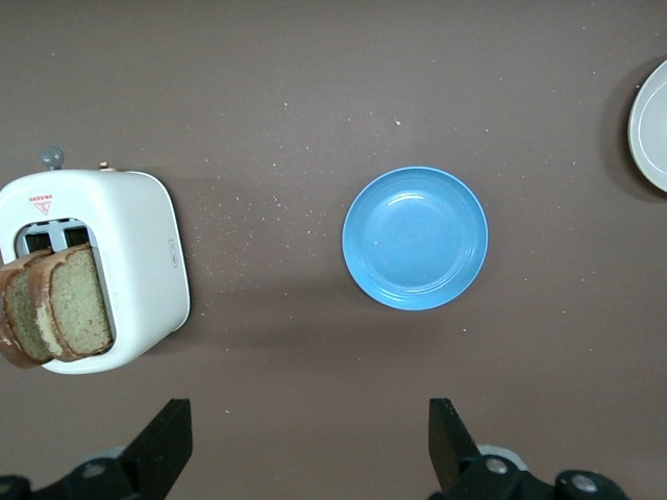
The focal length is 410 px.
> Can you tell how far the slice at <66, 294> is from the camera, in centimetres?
37.8 centimetres
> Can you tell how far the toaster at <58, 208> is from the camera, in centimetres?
41.1 centimetres
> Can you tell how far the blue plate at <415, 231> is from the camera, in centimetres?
56.6 centimetres
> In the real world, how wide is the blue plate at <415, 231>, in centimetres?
19.6 centimetres
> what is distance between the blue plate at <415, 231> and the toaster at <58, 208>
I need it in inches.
16.7 inches
